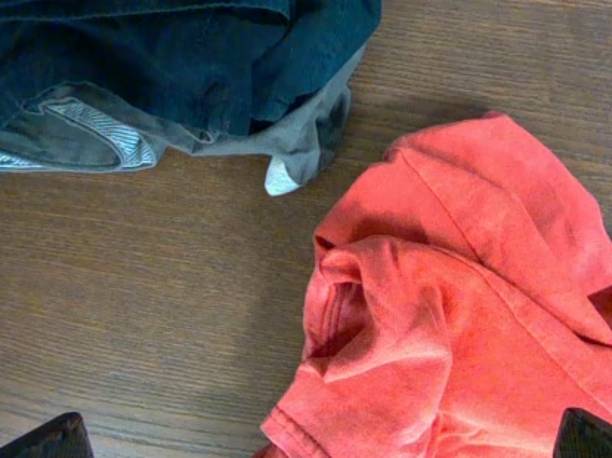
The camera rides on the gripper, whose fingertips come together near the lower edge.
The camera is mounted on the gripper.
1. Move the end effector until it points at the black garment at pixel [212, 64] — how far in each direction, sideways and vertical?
Left by 42 mm, up by 62 mm.
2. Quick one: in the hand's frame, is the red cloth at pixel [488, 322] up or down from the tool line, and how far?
Down by 48 mm.
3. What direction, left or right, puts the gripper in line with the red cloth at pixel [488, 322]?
Right.
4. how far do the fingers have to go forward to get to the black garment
124 mm.
